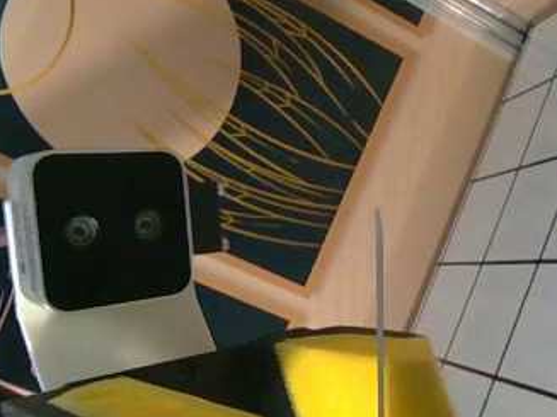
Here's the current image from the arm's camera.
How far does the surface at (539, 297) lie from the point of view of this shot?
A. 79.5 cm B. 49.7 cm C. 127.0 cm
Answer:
B
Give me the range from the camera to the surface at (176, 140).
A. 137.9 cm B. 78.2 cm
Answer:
B
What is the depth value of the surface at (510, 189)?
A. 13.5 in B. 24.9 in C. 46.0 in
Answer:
B
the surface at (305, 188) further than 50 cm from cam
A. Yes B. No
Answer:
A
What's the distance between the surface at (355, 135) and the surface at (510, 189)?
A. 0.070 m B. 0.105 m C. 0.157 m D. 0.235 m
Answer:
D
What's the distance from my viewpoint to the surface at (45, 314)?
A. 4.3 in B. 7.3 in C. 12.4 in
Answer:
B
